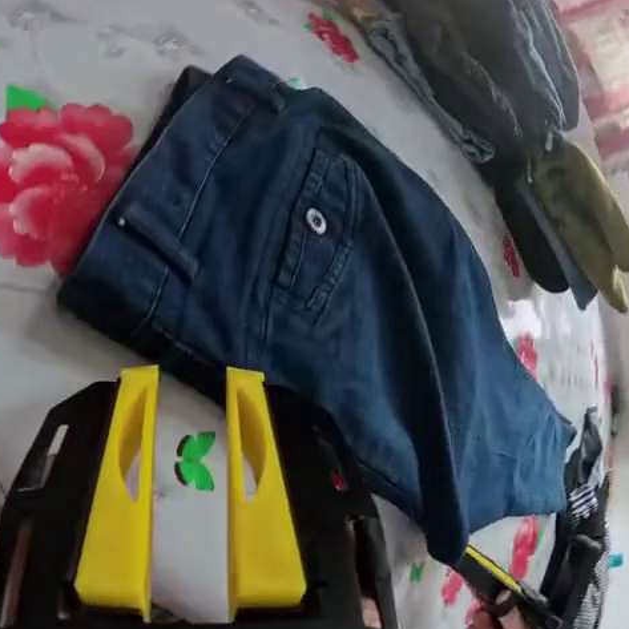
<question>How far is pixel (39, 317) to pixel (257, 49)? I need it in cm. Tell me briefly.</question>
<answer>Straight line: 33.5 centimetres.</answer>
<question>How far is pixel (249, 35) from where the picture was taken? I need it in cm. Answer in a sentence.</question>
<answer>The depth is 33.3 centimetres.</answer>
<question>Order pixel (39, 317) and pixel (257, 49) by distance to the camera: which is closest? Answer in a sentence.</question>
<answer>It looks like pixel (39, 317) is nearer.</answer>
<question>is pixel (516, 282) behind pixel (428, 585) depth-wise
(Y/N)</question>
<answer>Y.</answer>
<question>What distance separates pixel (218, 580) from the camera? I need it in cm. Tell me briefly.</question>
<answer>20.2 centimetres.</answer>
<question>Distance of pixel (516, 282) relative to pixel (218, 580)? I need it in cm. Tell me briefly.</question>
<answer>approx 74.3 centimetres</answer>
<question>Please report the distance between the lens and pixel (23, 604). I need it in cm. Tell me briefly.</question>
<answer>3.7 centimetres.</answer>
